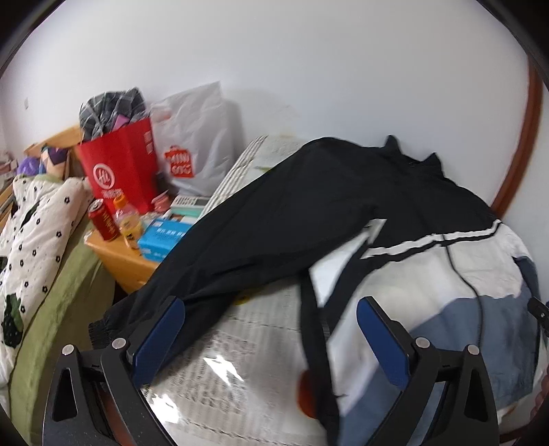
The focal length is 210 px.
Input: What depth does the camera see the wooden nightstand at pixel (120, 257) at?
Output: 46.6 cm.
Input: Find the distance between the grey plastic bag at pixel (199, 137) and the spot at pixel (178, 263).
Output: 38.7 cm.
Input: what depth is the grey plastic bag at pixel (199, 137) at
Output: 49.1 cm.
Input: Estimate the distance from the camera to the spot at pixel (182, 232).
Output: 44.1 cm.
